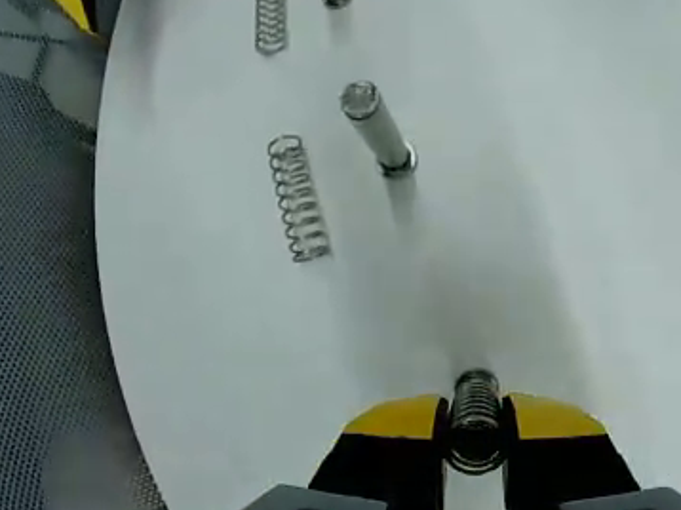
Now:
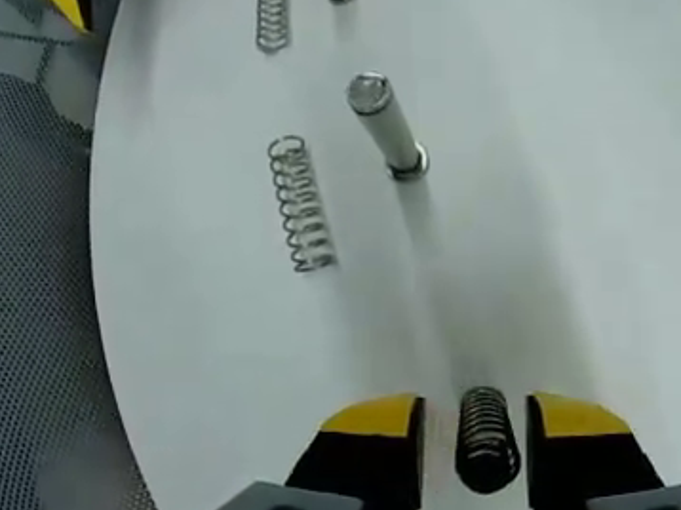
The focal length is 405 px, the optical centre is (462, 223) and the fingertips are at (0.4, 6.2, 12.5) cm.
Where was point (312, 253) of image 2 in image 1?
[308, 244]
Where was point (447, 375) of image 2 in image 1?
[442, 364]
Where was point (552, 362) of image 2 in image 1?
[544, 352]
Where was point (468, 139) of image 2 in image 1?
[455, 139]
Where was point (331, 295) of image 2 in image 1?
[327, 285]
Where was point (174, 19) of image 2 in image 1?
[175, 21]
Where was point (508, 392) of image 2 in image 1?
[501, 381]
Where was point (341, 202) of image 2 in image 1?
[336, 197]
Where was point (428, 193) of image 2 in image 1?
[417, 188]
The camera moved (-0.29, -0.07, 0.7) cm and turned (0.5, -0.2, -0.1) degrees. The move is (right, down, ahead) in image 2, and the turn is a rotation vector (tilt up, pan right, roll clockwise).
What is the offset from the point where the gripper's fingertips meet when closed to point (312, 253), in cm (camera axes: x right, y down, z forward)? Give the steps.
Same point in image 1: (308, 244)
Lens distortion: small
With the camera's turn undone = (308, 244) rotated by (-0.5, 0.2, 0.1) degrees = (310, 247)
Shift in y = 247 − 253 = -6 px, too small to triangulate
Estimated depth ≈ 14.6 cm
Right of the camera ≈ -5.7 cm
Down from the camera ≈ 1.2 cm
Offset = (right, down, depth) − fingertips = (-5.7, 1.2, 14.6) − (0.4, 6.2, 12.5) = (-6.1, -5.0, 2.1) cm
Between the fingers? no
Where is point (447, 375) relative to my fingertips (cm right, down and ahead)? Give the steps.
Same point in image 1: (442, 364)
Lens distortion: small
With the camera's turn undone = (442, 364) rotated by (-0.5, 0.2, 0.1) degrees = (443, 368)
Shift in y = 368 − 375 = -7 px, too small to triangulate
Estimated depth ≈ 13.6 cm
Right of the camera ≈ -0.5 cm
Down from the camera ≈ 5.4 cm
Offset = (right, down, depth) − fingertips = (-0.5, 5.4, 13.6) − (0.4, 6.2, 12.5) = (-0.9, -0.8, 1.1) cm
Between the fingers? maybe
